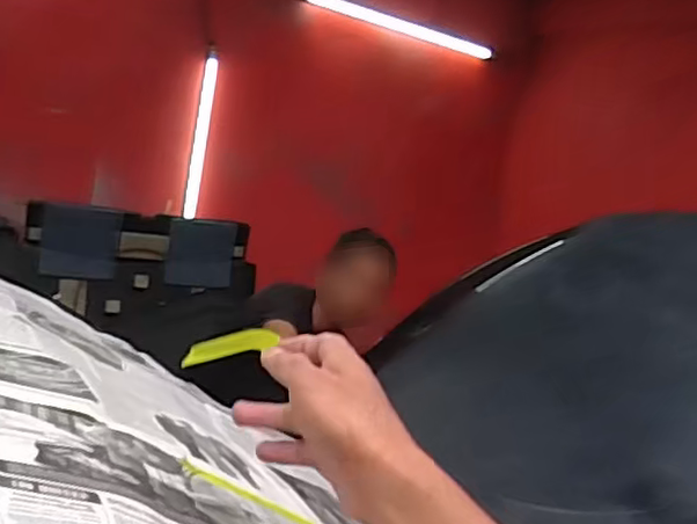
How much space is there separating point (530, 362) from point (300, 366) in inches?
46.06

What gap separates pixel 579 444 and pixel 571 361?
166 mm

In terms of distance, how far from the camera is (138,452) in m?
0.526

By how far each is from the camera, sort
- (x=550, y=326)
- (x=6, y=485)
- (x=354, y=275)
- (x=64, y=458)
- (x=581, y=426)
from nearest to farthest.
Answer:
1. (x=6, y=485)
2. (x=64, y=458)
3. (x=581, y=426)
4. (x=550, y=326)
5. (x=354, y=275)

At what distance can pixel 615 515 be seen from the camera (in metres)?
0.956

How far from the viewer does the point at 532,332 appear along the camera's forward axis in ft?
5.175

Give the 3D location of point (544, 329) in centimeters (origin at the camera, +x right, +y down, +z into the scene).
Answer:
(42.4, 14.6, 155.5)

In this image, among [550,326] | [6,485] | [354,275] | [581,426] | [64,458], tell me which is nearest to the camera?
[6,485]

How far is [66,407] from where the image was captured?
1.732ft

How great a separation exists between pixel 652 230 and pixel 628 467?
0.597 m

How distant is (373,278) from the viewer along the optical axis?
75.28 inches

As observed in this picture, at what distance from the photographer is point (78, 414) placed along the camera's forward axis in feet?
1.726

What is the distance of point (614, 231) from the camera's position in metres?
1.712

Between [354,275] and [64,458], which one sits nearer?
[64,458]

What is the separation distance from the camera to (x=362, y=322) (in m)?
1.912

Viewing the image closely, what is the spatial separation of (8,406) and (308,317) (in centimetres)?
145.7

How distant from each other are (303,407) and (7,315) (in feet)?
1.376

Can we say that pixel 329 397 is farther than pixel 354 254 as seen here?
No

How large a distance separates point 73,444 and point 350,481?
18.9cm

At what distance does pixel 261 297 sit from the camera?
1948 mm

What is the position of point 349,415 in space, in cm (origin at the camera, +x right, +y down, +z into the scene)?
(0.0, 8.9, 41.5)

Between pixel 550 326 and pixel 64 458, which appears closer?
pixel 64 458

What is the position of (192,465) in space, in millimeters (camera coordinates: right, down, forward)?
(-126, 165, 583)
